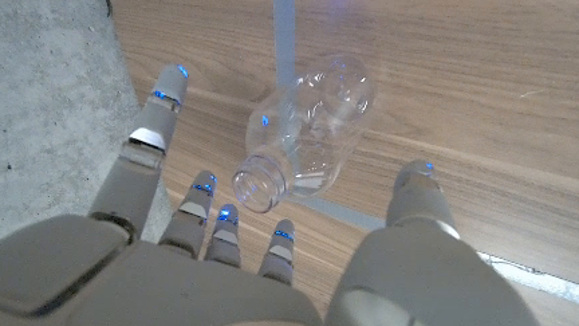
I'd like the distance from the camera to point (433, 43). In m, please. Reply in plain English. The depth of point (433, 43) is 0.20 m.
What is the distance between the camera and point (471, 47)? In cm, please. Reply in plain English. The z-distance from the camera to point (471, 47) is 20 cm.
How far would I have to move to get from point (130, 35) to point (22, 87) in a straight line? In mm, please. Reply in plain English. The segment joining point (130, 35) and point (22, 87) has a length of 116 mm.
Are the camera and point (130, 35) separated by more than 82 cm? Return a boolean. false
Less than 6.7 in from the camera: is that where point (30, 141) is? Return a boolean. false
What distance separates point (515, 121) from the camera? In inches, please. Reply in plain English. Measured from the camera, point (515, 121) is 8 in away.
